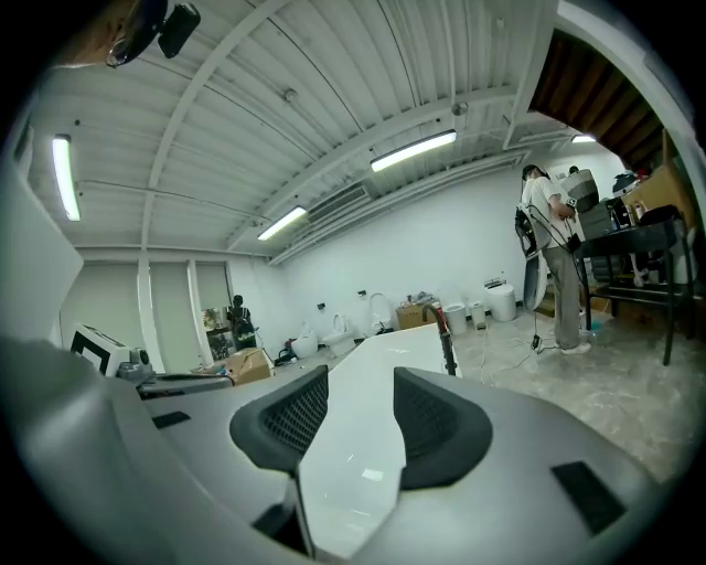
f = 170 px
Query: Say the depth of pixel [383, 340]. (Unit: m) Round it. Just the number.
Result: 2.0
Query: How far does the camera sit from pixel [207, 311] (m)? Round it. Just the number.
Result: 3.8
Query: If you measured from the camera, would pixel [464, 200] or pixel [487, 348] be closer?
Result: pixel [487, 348]
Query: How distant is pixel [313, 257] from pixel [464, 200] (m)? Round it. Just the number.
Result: 4.7
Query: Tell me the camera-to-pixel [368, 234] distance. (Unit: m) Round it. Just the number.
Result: 4.6
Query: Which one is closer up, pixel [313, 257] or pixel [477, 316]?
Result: pixel [477, 316]
